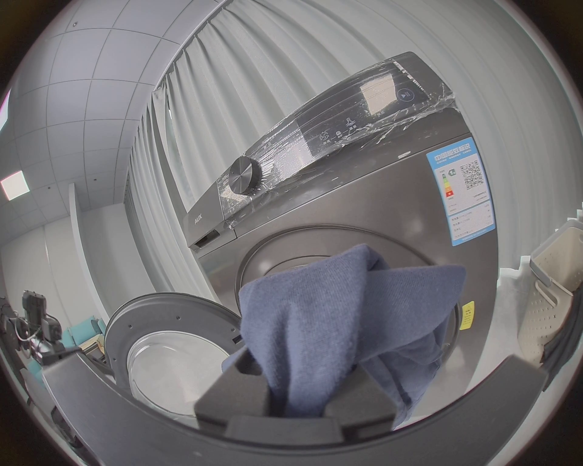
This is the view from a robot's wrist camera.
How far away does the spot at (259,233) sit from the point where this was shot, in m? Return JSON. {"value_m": 0.256}
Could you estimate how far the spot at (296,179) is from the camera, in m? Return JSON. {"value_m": 0.195}
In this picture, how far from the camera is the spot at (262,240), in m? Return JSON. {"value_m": 0.262}
